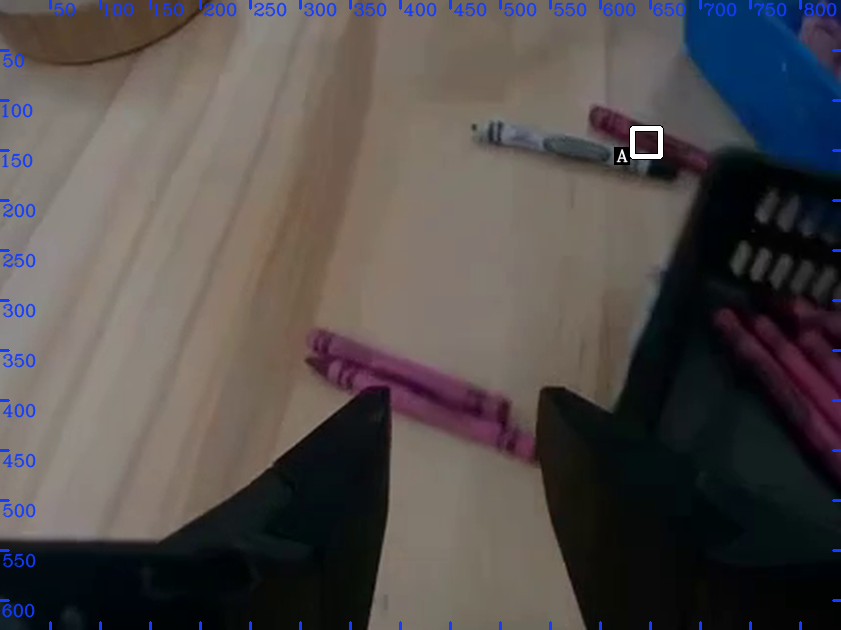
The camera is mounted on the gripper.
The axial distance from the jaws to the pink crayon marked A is 7.4 inches.
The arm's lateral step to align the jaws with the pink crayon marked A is 3.6 inches to the right.
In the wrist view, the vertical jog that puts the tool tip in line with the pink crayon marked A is 1.1 inches up.
